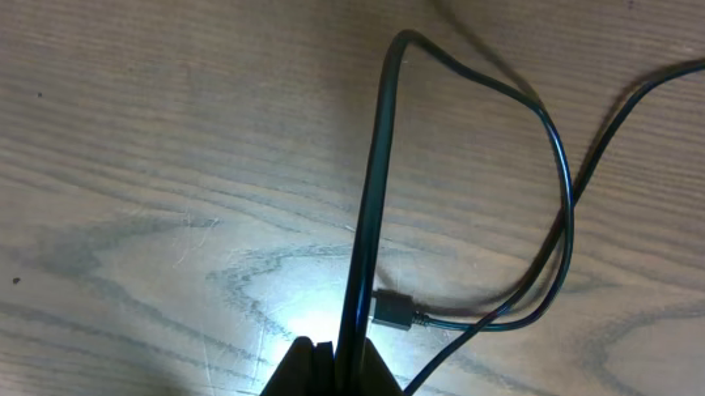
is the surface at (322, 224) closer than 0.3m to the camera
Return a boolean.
True
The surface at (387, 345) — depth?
0.241m.
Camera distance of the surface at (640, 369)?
0.249m.
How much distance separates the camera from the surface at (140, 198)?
0.225m.
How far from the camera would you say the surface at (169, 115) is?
0.220m.
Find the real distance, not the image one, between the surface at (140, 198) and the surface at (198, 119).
0.053m.
